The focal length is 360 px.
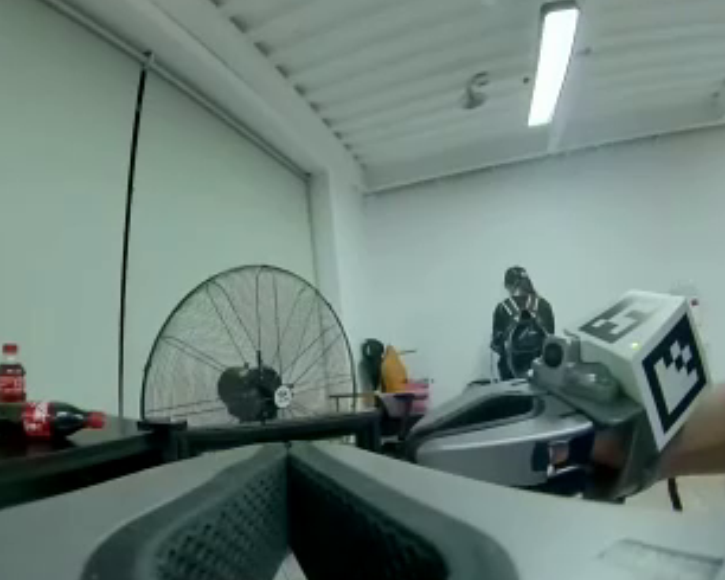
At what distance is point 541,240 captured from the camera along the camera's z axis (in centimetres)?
326.1

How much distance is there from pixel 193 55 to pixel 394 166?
240.0 centimetres

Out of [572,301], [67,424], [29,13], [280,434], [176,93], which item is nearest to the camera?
[67,424]

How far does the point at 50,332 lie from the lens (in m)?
0.892

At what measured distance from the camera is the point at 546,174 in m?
3.297

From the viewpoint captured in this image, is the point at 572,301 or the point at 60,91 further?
the point at 572,301

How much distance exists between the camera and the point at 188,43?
4.425 feet

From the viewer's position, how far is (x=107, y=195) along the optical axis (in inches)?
44.73

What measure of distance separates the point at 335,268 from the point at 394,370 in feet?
3.260

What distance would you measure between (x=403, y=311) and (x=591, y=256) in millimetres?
1820

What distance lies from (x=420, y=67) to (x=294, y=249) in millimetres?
1561

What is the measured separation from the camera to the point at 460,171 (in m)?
3.374

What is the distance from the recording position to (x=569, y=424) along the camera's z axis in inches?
7.52

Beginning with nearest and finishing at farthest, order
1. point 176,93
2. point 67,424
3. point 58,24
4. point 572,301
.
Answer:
point 67,424, point 58,24, point 176,93, point 572,301

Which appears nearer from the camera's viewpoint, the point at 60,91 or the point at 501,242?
the point at 60,91

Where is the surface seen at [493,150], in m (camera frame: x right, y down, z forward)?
(1.295, -1.320, 3.296)

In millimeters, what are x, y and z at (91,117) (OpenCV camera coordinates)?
(-1040, -682, 1055)

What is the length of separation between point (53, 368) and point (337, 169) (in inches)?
104.71

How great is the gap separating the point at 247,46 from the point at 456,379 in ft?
10.209

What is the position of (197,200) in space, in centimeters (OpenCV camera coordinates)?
(-82.0, -45.6, 163.6)

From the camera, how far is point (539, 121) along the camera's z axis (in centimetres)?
241.9

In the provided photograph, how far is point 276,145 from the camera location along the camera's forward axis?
7.805 ft

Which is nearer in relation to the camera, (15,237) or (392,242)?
(15,237)
